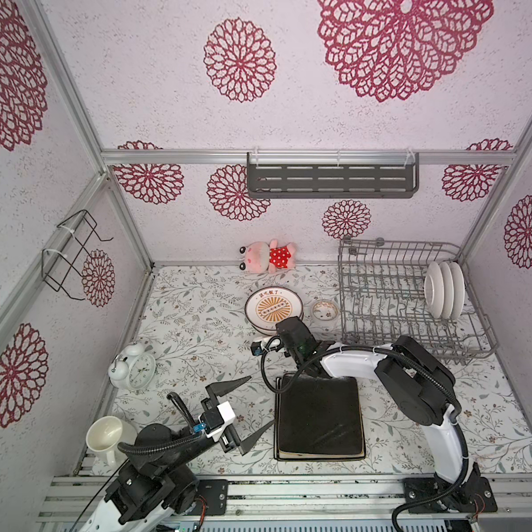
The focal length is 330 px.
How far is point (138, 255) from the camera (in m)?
1.21
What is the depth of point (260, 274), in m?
1.20
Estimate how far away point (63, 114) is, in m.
0.83
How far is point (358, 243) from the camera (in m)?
1.19
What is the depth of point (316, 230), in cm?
118.2
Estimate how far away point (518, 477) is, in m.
0.79
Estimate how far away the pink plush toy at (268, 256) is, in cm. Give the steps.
Edge pixels: (240, 256), (295, 256)
True span ≈ 19.7 cm
Apparent span = 295 − 240 = 55 px
Distance from the camera = focal length × true span ÷ apparent span = 330 × 19.7 ÷ 55 = 118.2 cm
